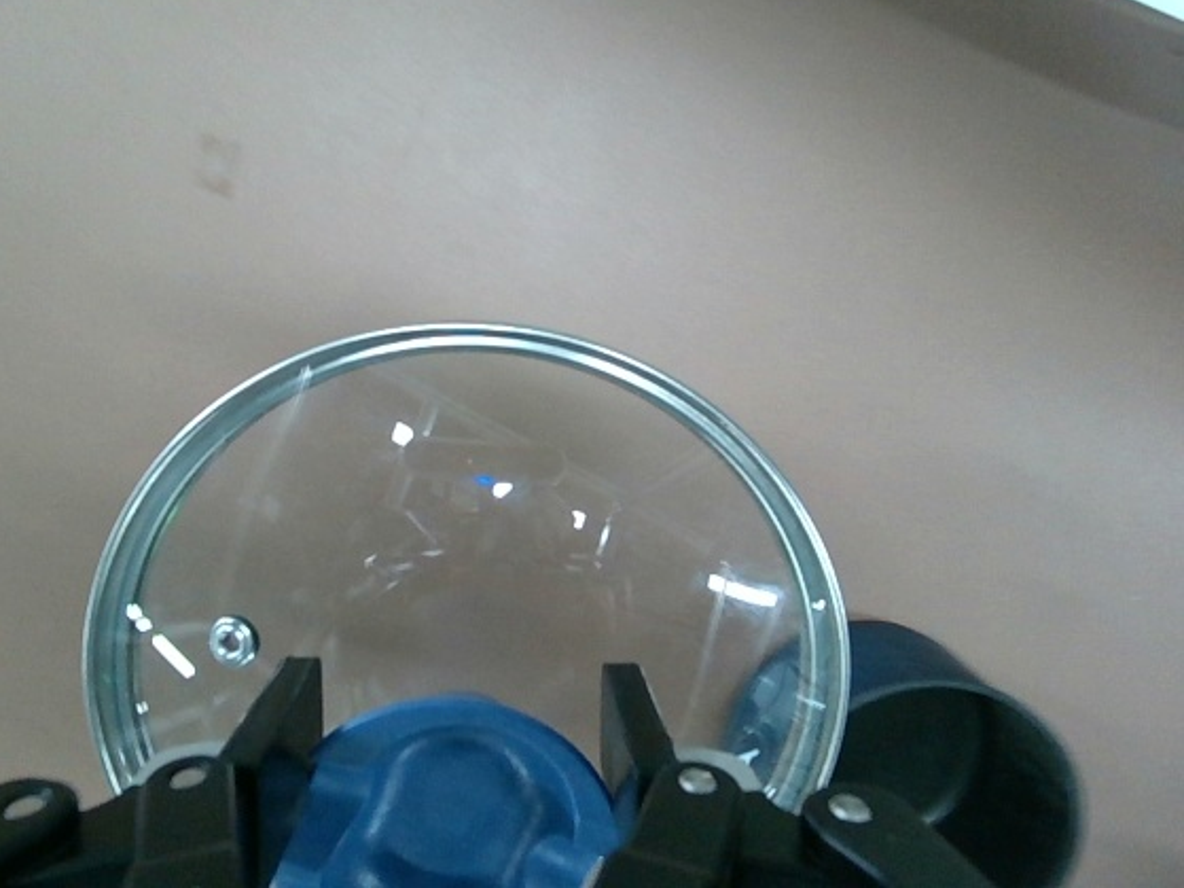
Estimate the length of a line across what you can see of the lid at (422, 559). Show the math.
Physical size ≈ 16.6 cm
Endpoints: (104, 552), (830, 570)
Size in pixels = √((830 − 104)² + (570 − 552)²) = 726 px
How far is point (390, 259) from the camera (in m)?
0.450
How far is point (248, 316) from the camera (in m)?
0.453
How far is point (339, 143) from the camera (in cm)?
44.0
